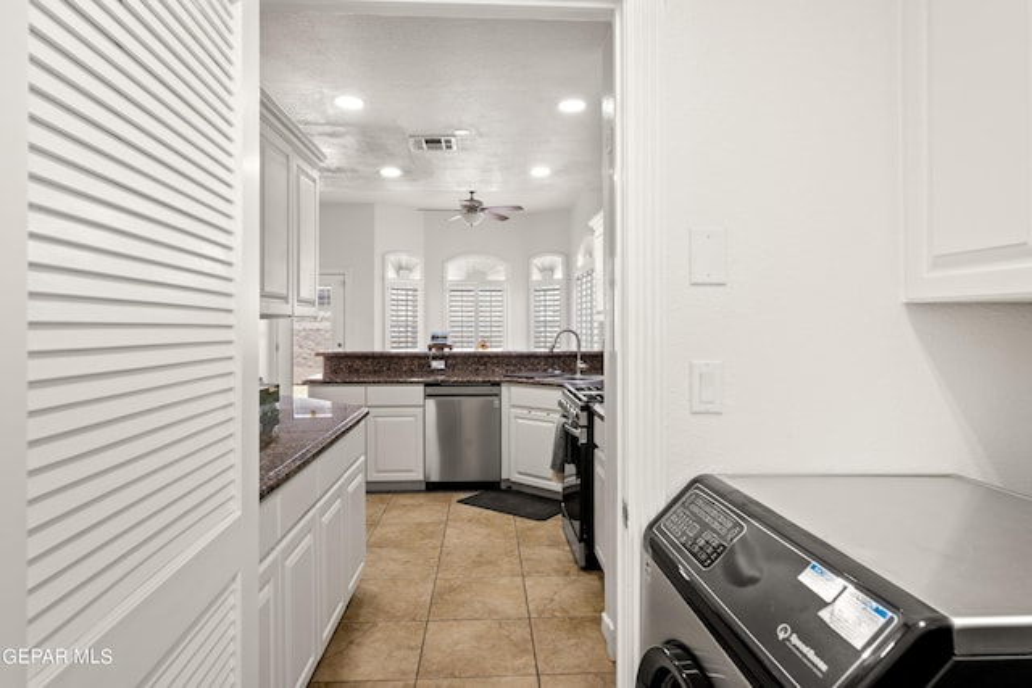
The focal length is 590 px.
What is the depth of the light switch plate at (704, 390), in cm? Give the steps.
Edge pixels: (707, 360), (707, 414)
Actual size ≈ 12.0 cm
Size in the image = 414 − 360 = 54 px
Depth = focal length × actual size ÷ size in the image = 590 × 12.0 ÷ 54 = 131.1 cm
